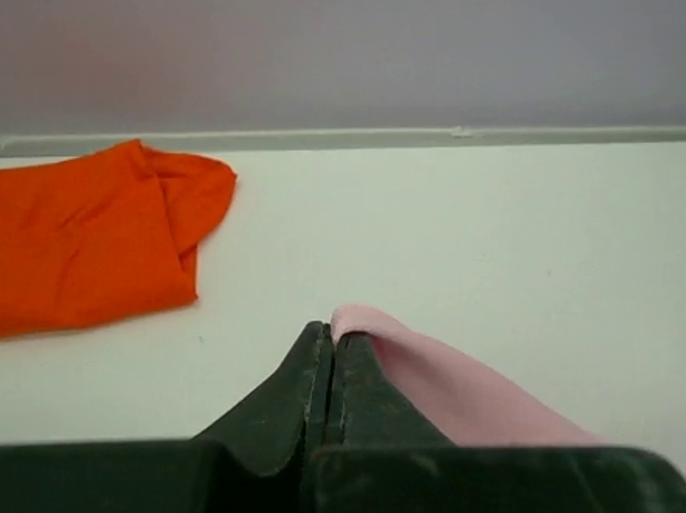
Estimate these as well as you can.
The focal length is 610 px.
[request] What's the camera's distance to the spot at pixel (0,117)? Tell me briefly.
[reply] The depth of the spot at pixel (0,117) is 69 cm.
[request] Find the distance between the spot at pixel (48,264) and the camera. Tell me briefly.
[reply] Along the camera's viewing axis, the spot at pixel (48,264) is 57 cm out.
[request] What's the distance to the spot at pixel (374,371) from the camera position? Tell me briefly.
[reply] The estimated depth of the spot at pixel (374,371) from the camera is 11 cm.
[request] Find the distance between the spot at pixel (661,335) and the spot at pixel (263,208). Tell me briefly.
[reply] The distance from the spot at pixel (661,335) to the spot at pixel (263,208) is 44 cm.
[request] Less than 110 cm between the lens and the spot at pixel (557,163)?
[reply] Yes
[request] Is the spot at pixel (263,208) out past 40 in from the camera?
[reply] No
